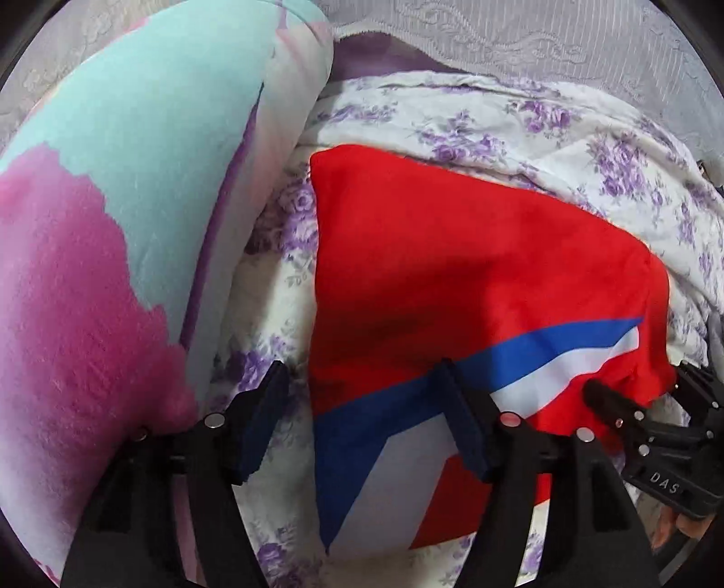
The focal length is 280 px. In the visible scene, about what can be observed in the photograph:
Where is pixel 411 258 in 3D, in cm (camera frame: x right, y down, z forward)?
(2.0, -1.6, 10.8)

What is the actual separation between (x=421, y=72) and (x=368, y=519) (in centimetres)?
31.4

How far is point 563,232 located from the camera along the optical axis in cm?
11.1

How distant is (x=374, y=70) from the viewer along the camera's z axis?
0.649 ft

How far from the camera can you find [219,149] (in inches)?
2.99

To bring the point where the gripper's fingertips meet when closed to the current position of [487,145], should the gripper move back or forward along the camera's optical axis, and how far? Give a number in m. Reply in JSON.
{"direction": "forward", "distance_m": 0.032}

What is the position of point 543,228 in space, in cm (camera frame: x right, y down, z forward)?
(9.0, -3.4, 11.2)

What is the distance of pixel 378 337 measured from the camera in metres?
0.113

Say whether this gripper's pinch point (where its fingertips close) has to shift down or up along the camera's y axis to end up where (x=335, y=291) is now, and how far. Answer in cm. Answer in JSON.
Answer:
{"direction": "up", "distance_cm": 3.7}

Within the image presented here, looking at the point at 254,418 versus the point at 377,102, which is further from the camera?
the point at 377,102

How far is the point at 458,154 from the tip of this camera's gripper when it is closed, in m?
0.151

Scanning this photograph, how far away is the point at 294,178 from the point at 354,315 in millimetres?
100

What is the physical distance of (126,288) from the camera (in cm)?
4.9

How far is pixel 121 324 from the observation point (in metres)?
0.047

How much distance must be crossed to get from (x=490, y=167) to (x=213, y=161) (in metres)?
0.166

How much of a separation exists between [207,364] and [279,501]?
0.070 metres

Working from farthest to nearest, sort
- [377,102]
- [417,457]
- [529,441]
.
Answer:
1. [377,102]
2. [417,457]
3. [529,441]

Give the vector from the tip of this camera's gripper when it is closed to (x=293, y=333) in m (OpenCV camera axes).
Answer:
(-0.032, -0.018, 0.001)

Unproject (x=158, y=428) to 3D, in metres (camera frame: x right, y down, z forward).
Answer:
(-0.062, 0.040, 0.062)

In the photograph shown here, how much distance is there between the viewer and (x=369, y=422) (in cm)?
10.3

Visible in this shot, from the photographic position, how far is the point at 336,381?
0.367ft

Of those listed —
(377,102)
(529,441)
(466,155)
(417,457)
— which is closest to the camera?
(529,441)

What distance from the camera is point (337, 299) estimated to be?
11.2 centimetres

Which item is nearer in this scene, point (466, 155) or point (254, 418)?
point (254, 418)

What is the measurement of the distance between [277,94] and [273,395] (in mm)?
132

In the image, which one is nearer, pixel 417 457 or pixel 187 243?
pixel 187 243

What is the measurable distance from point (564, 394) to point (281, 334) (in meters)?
0.140
